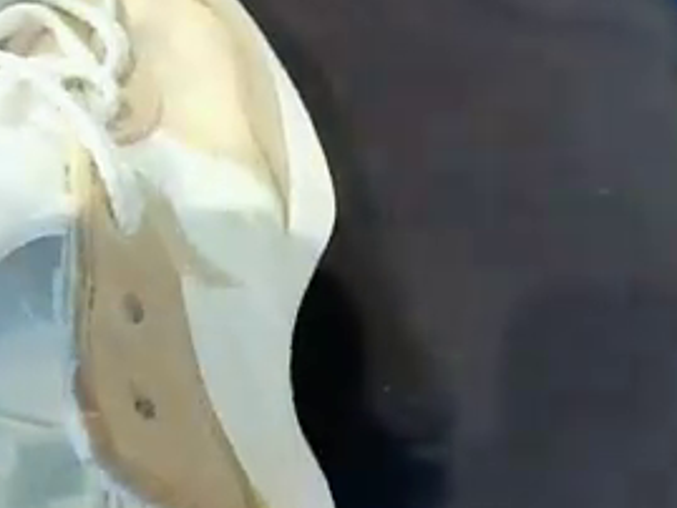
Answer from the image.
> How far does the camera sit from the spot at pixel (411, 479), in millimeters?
195
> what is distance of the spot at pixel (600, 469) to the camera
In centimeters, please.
20.7
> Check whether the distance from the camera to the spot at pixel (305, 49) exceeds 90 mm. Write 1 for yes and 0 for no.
1
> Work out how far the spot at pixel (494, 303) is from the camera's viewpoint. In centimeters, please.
20.5
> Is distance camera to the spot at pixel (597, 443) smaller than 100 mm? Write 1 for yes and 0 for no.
0
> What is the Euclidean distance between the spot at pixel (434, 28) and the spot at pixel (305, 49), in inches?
2.2
